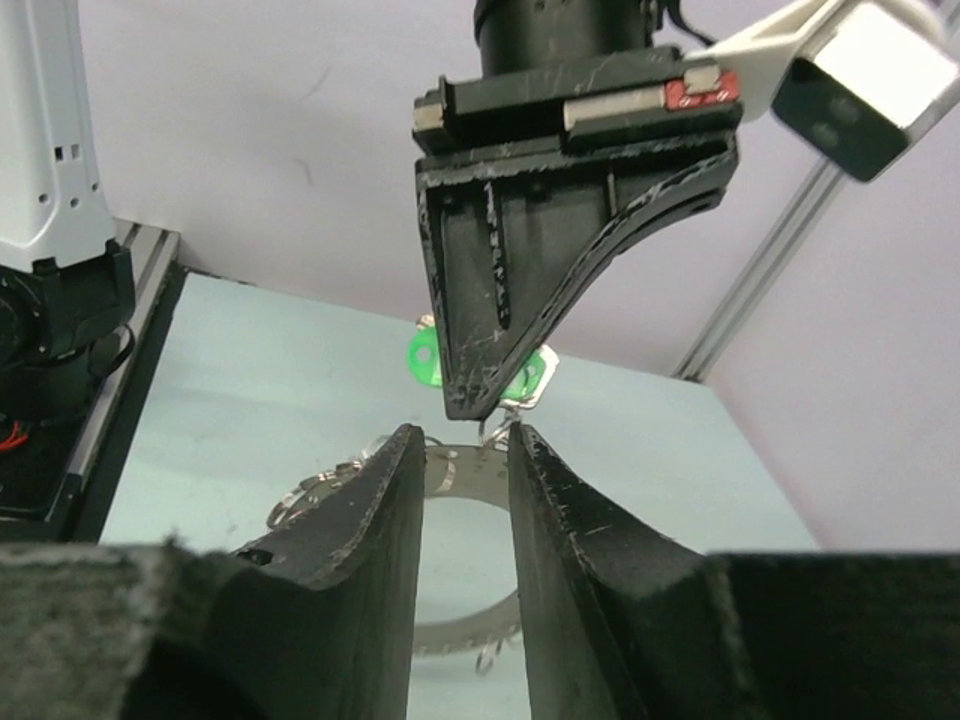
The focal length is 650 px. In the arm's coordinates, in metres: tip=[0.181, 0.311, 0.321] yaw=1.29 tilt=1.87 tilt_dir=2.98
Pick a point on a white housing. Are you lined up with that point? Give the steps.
White housing: at (863, 84)
Going straight down, the gripper lands: below the image
Gap right in the image ≈ 0.080 m
Gap up in the image ≈ 0.075 m
Image right, in the arm's axes = (cos(yaw), sin(yaw)) = (cos(1.29), sin(1.29)) = (0.277, 0.961)
Image up, in the arm's axes = (-sin(yaw), cos(yaw)) = (-0.961, 0.277)
Move = gap right × image right + gap up × image up = 0.080 × (0.277, 0.961) + 0.075 × (-0.961, 0.277) = (-0.050, 0.098) m
Target = tip + move = (0.181, 0.311) + (-0.050, 0.098) = (0.131, 0.409) m
Length of the move = √((-0.050)² + 0.098²) = 0.110 m
Lined up (within 0.02 m)? 0.110 ≥ 0.02, so no
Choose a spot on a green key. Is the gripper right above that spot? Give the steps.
Green key: at (423, 357)
Going straight down, the gripper lands: below the image
Gap right in the image ≈ -0.004 m
Gap up in the image ≈ 0.077 m
Image right, in the arm's axes = (cos(yaw), sin(yaw)) = (cos(1.29), sin(1.29)) = (0.277, 0.961)
Image up, in the arm's axes = (-sin(yaw), cos(yaw)) = (-0.961, 0.277)
Move = gap right × image right + gap up × image up = -0.004 × (0.277, 0.961) + 0.077 × (-0.961, 0.277) = (-0.075, 0.017) m
Target = tip + move = (0.181, 0.311) + (-0.075, 0.017) = (0.106, 0.328) m
Length of the move = √((-0.075)² + 0.017²) = 0.077 m
Lined up (within 0.02 m)? 0.077 ≥ 0.02, so no
